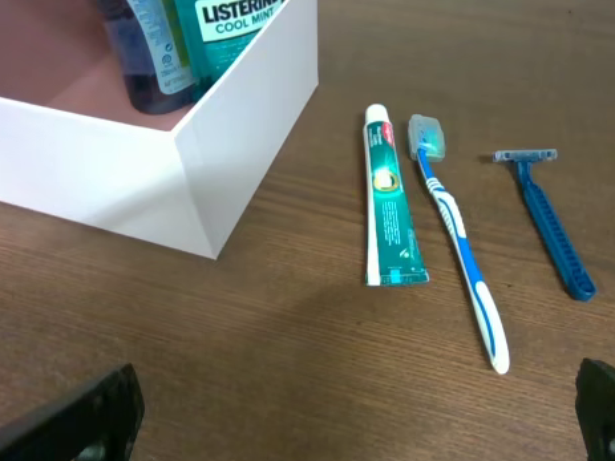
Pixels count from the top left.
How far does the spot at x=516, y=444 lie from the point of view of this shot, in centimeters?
That's 18.8cm.

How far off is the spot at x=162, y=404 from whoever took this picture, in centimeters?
20.9cm, roughly.

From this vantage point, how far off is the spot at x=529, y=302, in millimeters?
About 232mm.

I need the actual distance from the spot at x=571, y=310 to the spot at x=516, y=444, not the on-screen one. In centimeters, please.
Approximately 8.5cm.

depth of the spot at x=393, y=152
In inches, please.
It's 11.2in away.

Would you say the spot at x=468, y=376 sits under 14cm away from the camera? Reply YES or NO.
NO

